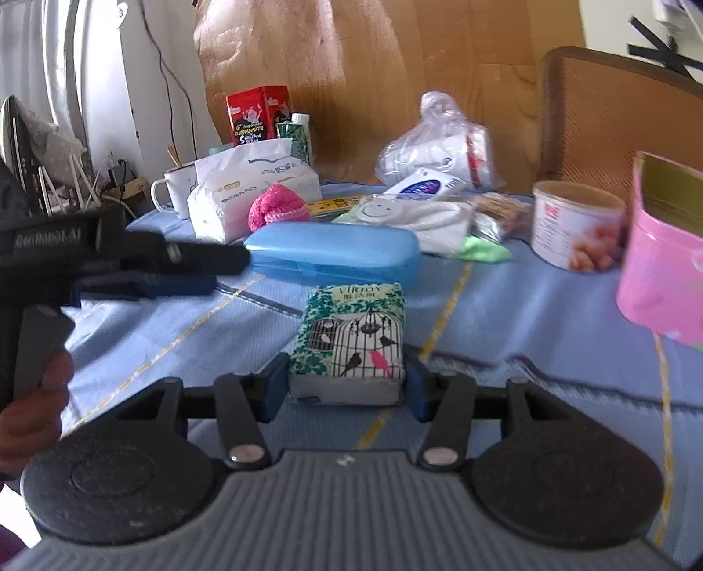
distance from camera to the tin can at <576, 224>?
[A] 33 cm [B] 55 cm [C] 19 cm [D] 93 cm
Answer: C
Camera distance of the pocket tissue pack at <351, 336>?
[A] 13 cm [B] 28 cm [C] 60 cm
Answer: A
From this vantage point, how far off is point <298, 215>?
[A] 16 cm [B] 30 cm
Answer: B
is point <549, 466> nearer to camera compared to the blue cloth-covered bench at <527, 316>
[A] No [B] Yes
Answer: B
camera distance: point <286, 315> less than the tied plastic bag at <439, 145>?
[A] Yes [B] No
Answer: A
